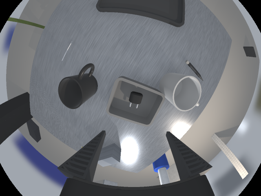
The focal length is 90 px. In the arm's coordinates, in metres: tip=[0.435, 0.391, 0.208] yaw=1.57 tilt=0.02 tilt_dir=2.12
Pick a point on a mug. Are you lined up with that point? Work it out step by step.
Mug: pixel (183, 90)
Where the gripper would land: (133, 102)
Error right in the picture ≈ 0.144 m
Error up in the picture ≈ 0.044 m
Picture right, in the arm's axes = (cos(yaw), sin(yaw)) = (cos(1.57), sin(1.57)) = (0.001, 1.000)
Picture up, in the arm's axes = (-sin(yaw), cos(yaw)) = (-1.000, 0.001)
Move = error right × picture right + error up × picture up = 0.144 × (0.001, 1.000) + 0.044 × (-1.000, 0.001) = (-0.044, 0.144) m
Goal = tip + move = (0.435, 0.391) + (-0.044, 0.144) = (0.391, 0.535) m
Distance to move = √((-0.044)² + 0.144²) = 0.151 m
Lined up (within 0.02 m)? 0.151 ≥ 0.02, so no
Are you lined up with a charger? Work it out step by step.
Charger: pixel (135, 98)
Where the gripper would land: (133, 102)
Error right in the picture ≈ 0.003 m
Error up in the picture ≈ 0.020 m
Picture right, in the arm's axes = (cos(yaw), sin(yaw)) = (cos(1.57), sin(1.57)) = (0.001, 1.000)
Picture up, in the arm's axes = (-sin(yaw), cos(yaw)) = (-1.000, 0.001)
Move = error right × picture right + error up × picture up = 0.003 × (0.001, 1.000) + 0.020 × (-1.000, 0.001) = (-0.020, 0.003) m
Goal = tip + move = (0.435, 0.391) + (-0.020, 0.003) = (0.415, 0.394) m
Distance to move = √((-0.020)² + 0.003²) = 0.02022 m
Lined up (within 0.02 m)? 0.02022 ≥ 0.02, so no
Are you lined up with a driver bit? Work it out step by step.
Driver bit: pixel (67, 50)
Where the gripper would land: (133, 102)
Error right in the picture ≈ -0.211 m
Error up in the picture ≈ 0.164 m
Picture right, in the arm's axes = (cos(yaw), sin(yaw)) = (cos(1.57), sin(1.57)) = (0.001, 1.000)
Picture up, in the arm's axes = (-sin(yaw), cos(yaw)) = (-1.000, 0.001)
Move = error right × picture right + error up × picture up = -0.211 × (0.001, 1.000) + 0.164 × (-1.000, 0.001) = (-0.164, -0.211) m
Goal = tip + move = (0.435, 0.391) + (-0.164, -0.211) = (0.271, 0.180) m
Distance to move = √((-0.164)² + (-0.211)²) = 0.267 m
Lined up (within 0.02 m)? 0.267 ≥ 0.02, so no
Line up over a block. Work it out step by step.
Block: pixel (109, 155)
Where the gripper would land: (133, 102)
Error right in the picture ≈ -0.076 m
Error up in the picture ≈ -0.179 m
Picture right, in the arm's axes = (cos(yaw), sin(yaw)) = (cos(1.57), sin(1.57)) = (0.001, 1.000)
Picture up, in the arm's axes = (-sin(yaw), cos(yaw)) = (-1.000, 0.001)
Move = error right × picture right + error up × picture up = -0.076 × (0.001, 1.000) + (-0.179) × (-1.000, 0.001) = (0.179, -0.076) m
Goal = tip + move = (0.435, 0.391) + (0.179, -0.076) = (0.614, 0.315) m
Distance to move = √(0.179² + (-0.076)²) = 0.194 m
Already lined up (within 0.02 m)? 0.194 ≥ 0.02, so no
